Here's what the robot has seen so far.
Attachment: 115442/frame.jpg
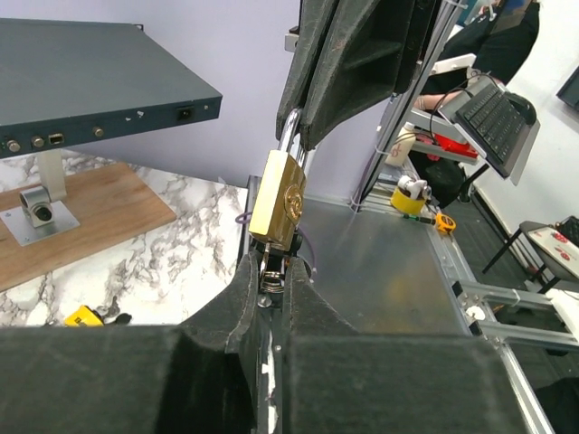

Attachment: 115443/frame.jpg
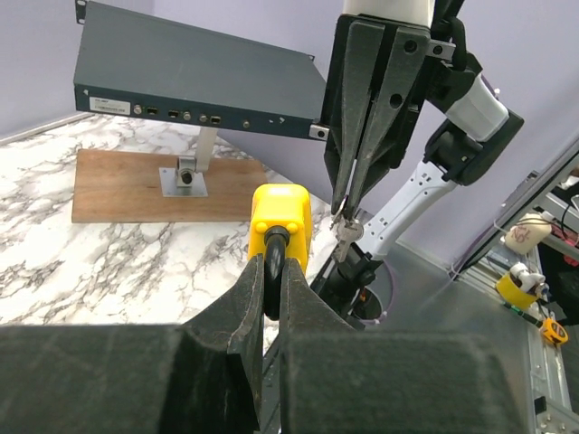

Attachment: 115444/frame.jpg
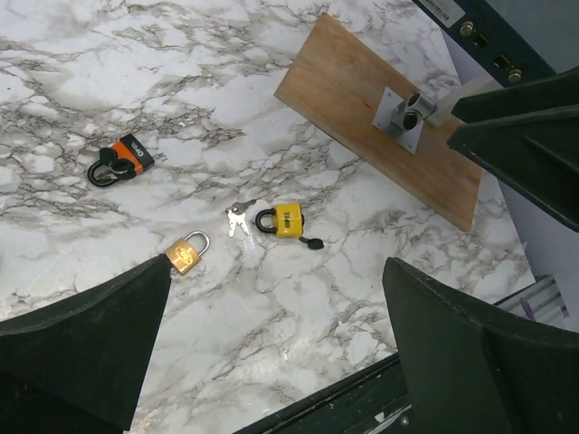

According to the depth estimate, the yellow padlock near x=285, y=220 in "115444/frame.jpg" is 49 centimetres from the camera.
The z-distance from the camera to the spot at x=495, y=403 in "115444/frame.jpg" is 7 centimetres.
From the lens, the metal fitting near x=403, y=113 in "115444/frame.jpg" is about 62 centimetres away.
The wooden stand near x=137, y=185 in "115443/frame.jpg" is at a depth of 77 centimetres.
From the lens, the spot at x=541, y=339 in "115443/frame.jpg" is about 87 centimetres away.
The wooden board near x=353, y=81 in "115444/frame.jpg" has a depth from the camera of 63 centimetres.
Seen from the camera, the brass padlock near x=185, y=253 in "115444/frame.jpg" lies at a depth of 43 centimetres.
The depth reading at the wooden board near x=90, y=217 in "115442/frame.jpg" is 70 centimetres.
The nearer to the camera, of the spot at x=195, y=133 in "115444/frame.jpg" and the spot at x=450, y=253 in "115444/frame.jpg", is the spot at x=195, y=133 in "115444/frame.jpg".
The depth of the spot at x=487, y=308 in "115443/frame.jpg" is 88 centimetres.
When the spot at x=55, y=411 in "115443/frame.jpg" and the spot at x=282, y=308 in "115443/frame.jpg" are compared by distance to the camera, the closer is the spot at x=55, y=411 in "115443/frame.jpg".
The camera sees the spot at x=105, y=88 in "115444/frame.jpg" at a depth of 45 centimetres.
